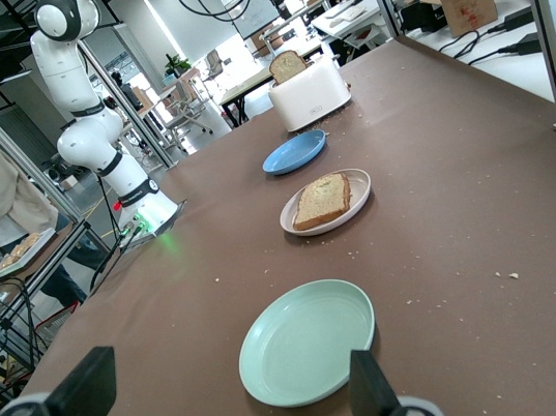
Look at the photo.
Is pixel (223, 340) more than 300 mm from where the picture was taken? Answer: yes
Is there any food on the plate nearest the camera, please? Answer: No, it's empty.
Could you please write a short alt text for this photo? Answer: A robot arm stands beside a brown table set with plates, bread and a toaster.
Along the viewing direction, how far away is pixel (272, 200)? No need to be exact. Answer: about 992 mm
which one closer to camera, the mint-green plate seen at (306, 342) or pixel (504, 61)? Answer: the mint-green plate seen at (306, 342)
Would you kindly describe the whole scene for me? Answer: A brown tabletop holds a white toaster with a slice of bread sticking out, a blue plate, a pale plate with a slice of bread on it, and an empty mint-green plate, with crumbs scattered around. A white robot arm is mounted at the left edge of the table, and dark gripper fingers show at the bottom of the view. Behind the table is a bright, cluttered room with desks, chairs, cables and a cardboard box.
